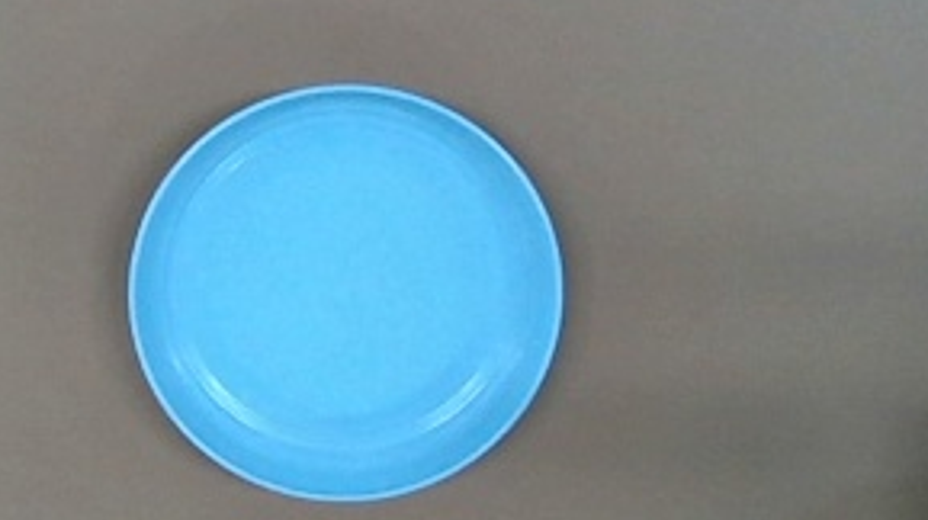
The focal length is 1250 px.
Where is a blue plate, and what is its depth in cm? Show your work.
Position in the image: (341, 255)
Opposite edges: (130, 292), (560, 292)
Span in pixels = 560 - 130 = 430 px
True span ≈ 19.9 cm
Depth = focal length * true span / span in pixels = 1250 * 19.9 / 430 = 57.8 cm
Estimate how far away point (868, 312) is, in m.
0.598
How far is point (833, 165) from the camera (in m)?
0.582
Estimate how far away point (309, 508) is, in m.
0.622
